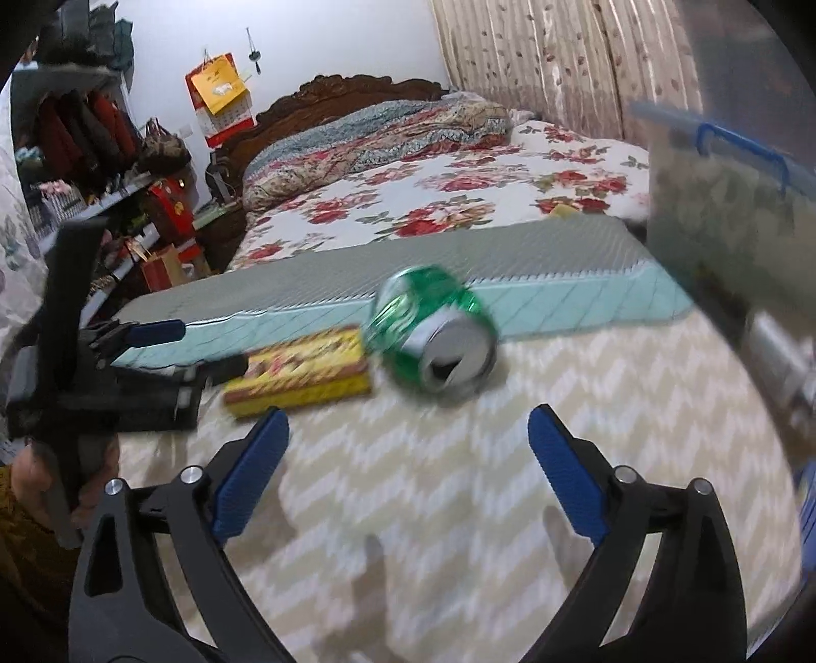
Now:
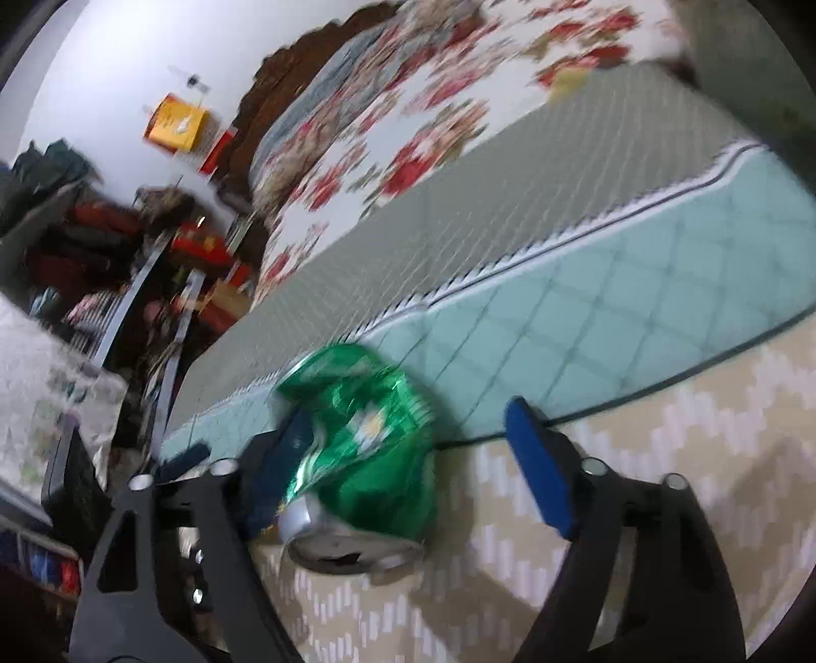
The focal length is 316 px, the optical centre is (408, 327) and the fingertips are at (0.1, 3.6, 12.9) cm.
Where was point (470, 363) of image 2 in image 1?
[498, 310]
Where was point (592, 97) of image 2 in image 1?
[575, 225]
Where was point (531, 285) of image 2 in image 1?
[530, 290]
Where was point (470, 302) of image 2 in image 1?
[495, 290]
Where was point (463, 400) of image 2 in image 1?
[498, 320]
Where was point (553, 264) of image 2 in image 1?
[541, 285]
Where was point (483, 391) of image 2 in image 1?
[507, 320]
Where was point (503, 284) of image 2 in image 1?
[514, 287]
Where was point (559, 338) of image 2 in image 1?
[544, 309]
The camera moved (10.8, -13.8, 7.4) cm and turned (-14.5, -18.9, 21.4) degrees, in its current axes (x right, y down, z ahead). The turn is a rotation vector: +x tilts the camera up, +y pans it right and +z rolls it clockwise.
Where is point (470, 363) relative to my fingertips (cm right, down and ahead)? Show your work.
Same point in image 1: (498, 310)
Lens distortion: small
With the camera's turn undone = (498, 310) rotated by (14.5, 18.9, -21.4) degrees = (603, 155)
Parallax in y = 155 - 363 = -208 px
Pixels from centre = 155 - 327 = -172 px
Depth = (focal length * move down - pixels from centre * move ahead) / parallax = (316 * (-13.8) - (-172) * 7.4) / (-208) = (-4360.8 - (-1272.8)) / (-208) = -3088 / (-208) = 14.8 cm
Right of the camera = (x - centre x) * depth / focal length = (470 - 408) * 14.8 / 316 = 2.9 cm
Down from the camera = (y - centre y) * depth / focal length = (363 - 327) * 14.8 / 316 = 1.7 cm
From the fingertips = (right, down, depth) - fingertips = (2.9, 1.7, 14.8) - (0.1, 3.6, 12.9) = (2.8, -1.9, 1.9) cm
If I closed now, would that point be between the fingertips? no
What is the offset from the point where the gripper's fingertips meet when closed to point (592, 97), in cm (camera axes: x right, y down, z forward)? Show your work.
Same point in image 1: (575, 225)
Lens distortion: too large to triangulate
Depth: about 16.0 cm
Right of the camera: about 14.0 cm
Down from the camera: about -17.5 cm
From the fingertips = (right, down, depth) - fingertips = (14.0, -17.5, 16.0) - (0.1, 3.6, 12.9) = (13.9, -21.1, 3.1) cm
If I closed now, would that point be between the fingertips? no
